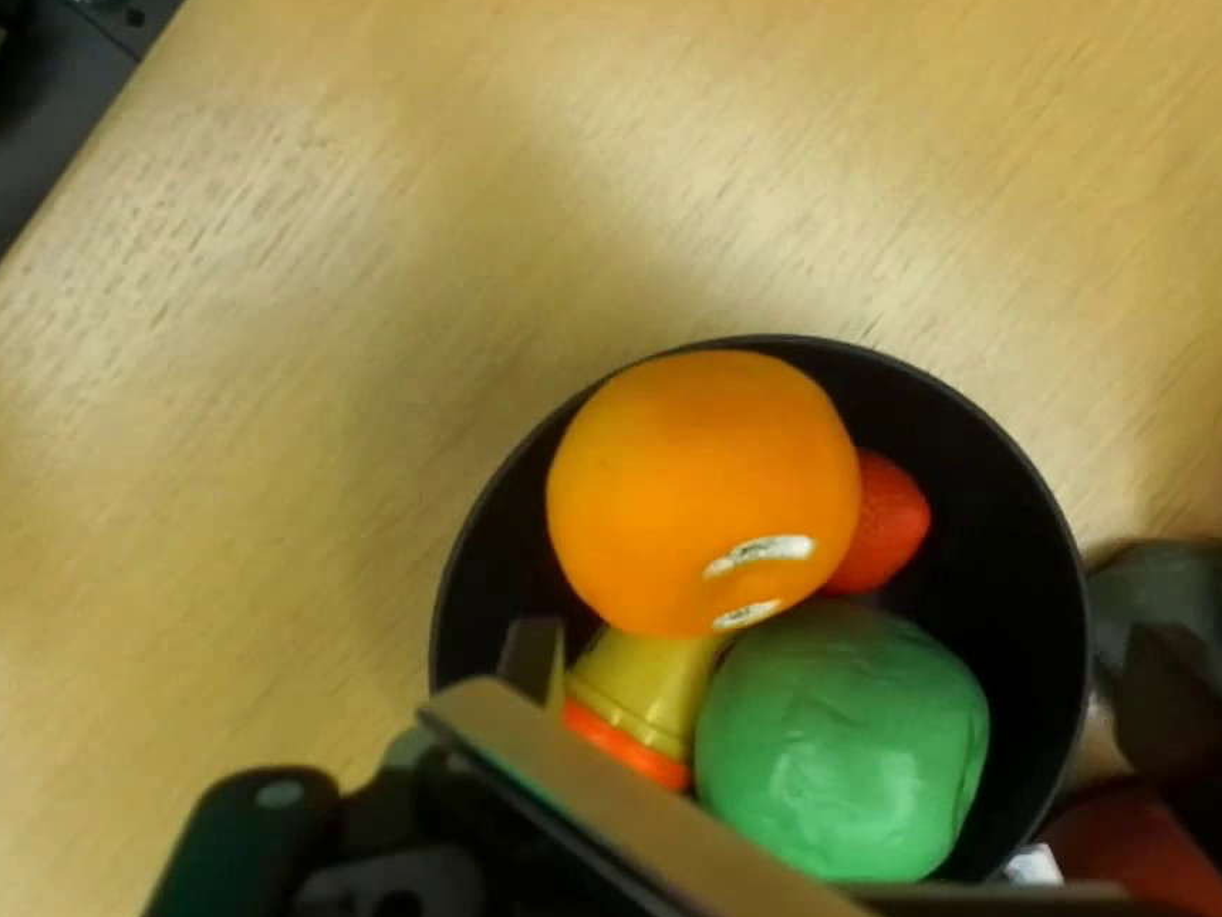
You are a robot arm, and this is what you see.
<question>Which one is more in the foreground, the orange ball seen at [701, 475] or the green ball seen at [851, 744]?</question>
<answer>The orange ball is closer to the camera.</answer>
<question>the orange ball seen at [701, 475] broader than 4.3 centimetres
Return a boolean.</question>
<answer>true</answer>
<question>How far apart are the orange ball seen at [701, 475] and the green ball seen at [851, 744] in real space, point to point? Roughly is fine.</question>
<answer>Looks like 9 centimetres.</answer>
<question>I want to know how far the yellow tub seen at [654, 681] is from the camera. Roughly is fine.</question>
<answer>It's about 29 centimetres away.</answer>
